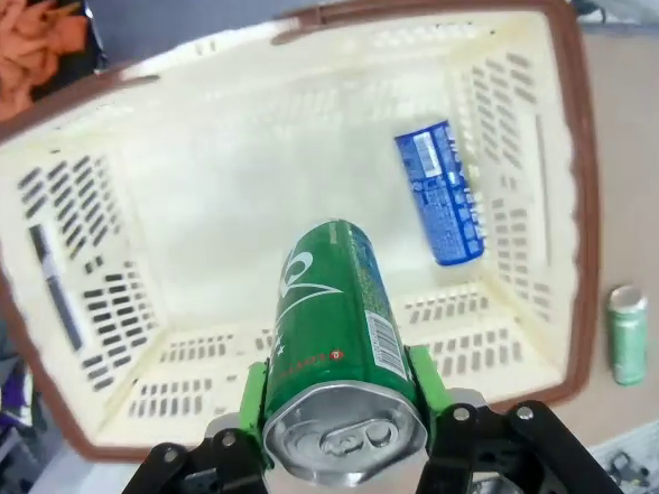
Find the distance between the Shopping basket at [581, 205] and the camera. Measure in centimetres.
21.3 cm
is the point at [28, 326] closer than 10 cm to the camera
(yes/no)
no
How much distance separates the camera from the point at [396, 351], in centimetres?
12.5 cm
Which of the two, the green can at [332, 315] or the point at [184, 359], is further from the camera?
the point at [184, 359]
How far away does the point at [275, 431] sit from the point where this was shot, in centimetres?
10.6 cm
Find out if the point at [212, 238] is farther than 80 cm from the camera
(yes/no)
no
